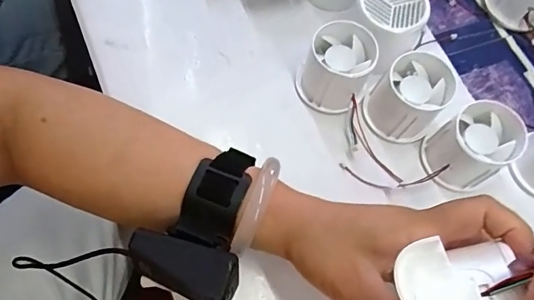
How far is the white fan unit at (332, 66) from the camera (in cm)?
35.1
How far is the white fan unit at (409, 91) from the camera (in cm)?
34.5
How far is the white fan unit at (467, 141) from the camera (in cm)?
33.0
